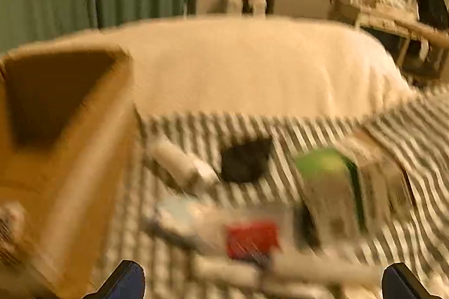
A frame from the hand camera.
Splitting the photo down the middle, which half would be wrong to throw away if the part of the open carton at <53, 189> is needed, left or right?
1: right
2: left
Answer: 2: left
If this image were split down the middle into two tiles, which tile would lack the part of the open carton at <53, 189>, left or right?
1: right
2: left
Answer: 1: right
